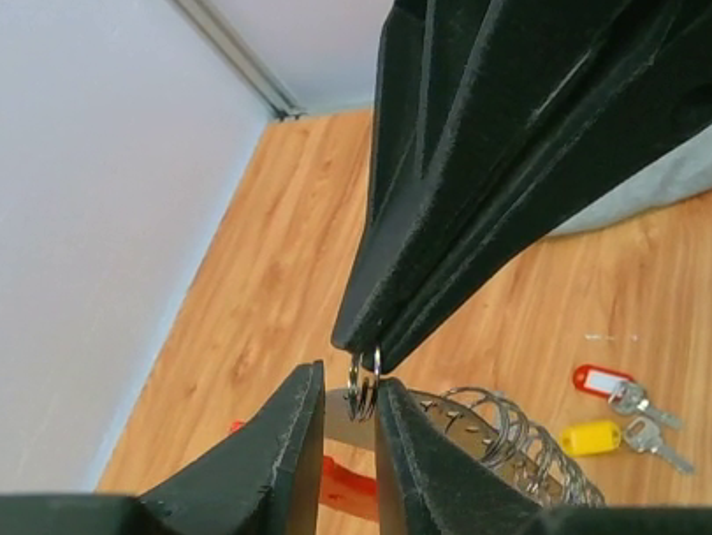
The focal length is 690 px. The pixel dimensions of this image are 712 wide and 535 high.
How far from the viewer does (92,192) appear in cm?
79.3

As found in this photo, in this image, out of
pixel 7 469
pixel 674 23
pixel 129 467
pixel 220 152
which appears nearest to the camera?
pixel 674 23

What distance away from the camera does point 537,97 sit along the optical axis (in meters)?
0.107

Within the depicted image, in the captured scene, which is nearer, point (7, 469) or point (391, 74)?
point (391, 74)

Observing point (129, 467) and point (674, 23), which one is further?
point (129, 467)

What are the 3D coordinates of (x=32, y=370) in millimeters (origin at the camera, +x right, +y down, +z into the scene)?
(-353, 112, 736)

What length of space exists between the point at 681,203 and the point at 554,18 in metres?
0.527

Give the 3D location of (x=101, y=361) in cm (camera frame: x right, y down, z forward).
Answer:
(-30.1, 11.1, 80.1)

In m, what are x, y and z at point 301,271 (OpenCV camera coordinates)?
(-0.062, 0.006, 0.780)

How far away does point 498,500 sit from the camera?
0.260 ft

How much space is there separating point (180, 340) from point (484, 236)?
0.758 metres

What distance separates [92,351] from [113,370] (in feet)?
0.122

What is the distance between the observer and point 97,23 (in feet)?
2.617

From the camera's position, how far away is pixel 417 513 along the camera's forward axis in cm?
7.5

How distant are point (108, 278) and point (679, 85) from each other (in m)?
0.785

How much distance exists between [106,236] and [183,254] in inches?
4.45

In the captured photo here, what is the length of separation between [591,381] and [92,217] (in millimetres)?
574

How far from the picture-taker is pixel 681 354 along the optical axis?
50.2cm

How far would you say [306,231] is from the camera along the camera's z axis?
0.814 meters

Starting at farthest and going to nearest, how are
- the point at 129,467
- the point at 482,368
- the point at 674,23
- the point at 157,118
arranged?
the point at 157,118 > the point at 129,467 > the point at 482,368 > the point at 674,23

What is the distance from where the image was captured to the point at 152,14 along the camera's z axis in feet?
2.799

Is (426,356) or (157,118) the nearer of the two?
(426,356)

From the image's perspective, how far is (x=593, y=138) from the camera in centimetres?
10.9
